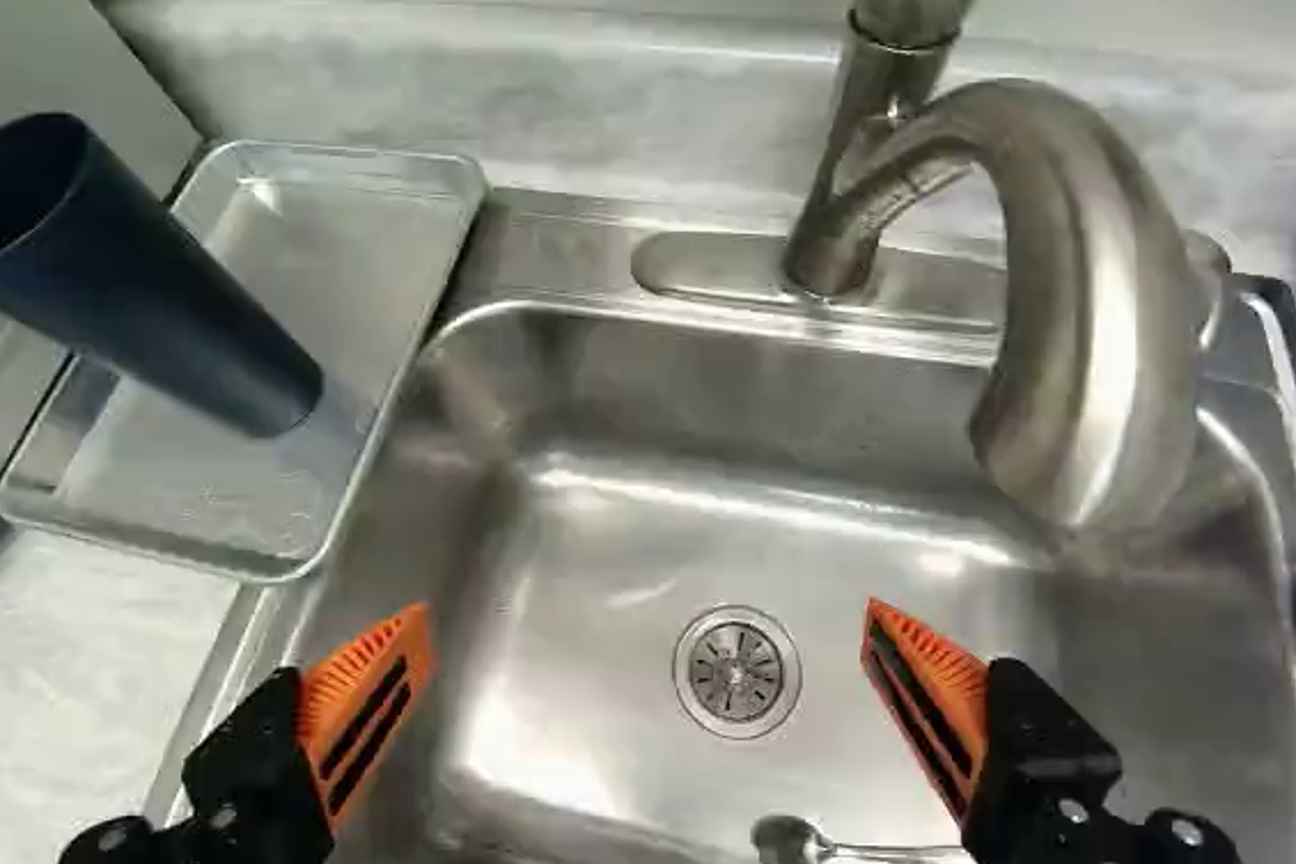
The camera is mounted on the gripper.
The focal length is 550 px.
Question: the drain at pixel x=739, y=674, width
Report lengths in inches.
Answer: Maybe 4.5 inches.

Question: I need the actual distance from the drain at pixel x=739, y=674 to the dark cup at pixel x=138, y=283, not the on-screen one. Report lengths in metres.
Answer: About 0.483 metres apart.

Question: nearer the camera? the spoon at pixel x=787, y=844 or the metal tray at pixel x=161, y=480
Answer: The nearer one is the metal tray.

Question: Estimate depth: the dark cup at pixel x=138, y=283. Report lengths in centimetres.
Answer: Maybe 24.2 centimetres.

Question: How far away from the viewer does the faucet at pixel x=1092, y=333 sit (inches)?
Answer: Close to 5.2 inches.

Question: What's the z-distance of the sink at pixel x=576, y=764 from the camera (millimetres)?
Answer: I'd estimate 476 millimetres.

